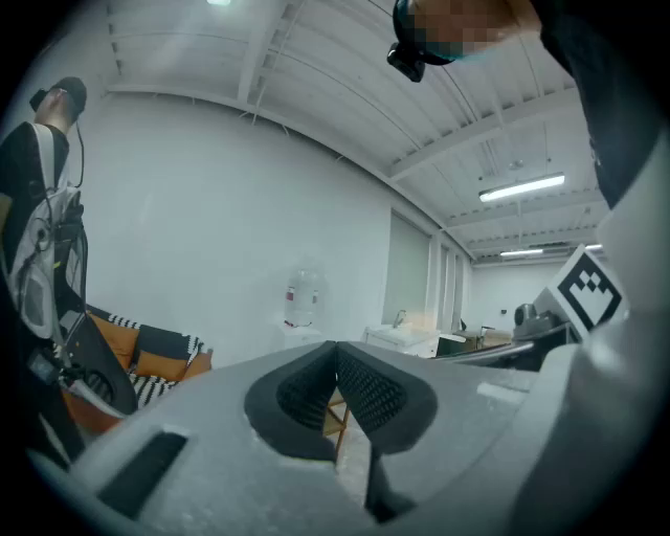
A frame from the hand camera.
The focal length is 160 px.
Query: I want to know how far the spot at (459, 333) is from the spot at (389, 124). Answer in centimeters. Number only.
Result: 431
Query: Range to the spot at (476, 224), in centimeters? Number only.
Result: 265
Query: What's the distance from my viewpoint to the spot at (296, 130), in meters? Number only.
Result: 1.36
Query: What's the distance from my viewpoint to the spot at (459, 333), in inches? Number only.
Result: 119
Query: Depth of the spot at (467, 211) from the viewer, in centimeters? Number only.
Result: 260
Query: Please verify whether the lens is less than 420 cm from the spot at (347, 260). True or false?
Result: true
